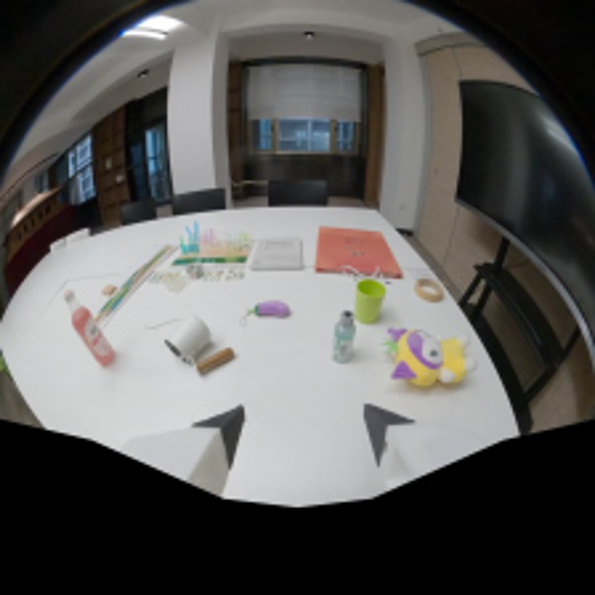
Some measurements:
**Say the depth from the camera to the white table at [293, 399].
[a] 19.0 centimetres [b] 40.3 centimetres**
b

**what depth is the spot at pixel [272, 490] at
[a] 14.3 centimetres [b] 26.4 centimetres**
b

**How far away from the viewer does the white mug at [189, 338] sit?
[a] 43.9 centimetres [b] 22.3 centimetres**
a

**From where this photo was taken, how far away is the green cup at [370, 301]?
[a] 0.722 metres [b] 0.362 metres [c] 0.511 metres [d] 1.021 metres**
c

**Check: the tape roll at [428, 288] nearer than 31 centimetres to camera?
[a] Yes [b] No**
b

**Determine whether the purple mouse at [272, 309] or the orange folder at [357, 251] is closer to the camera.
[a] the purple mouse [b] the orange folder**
a

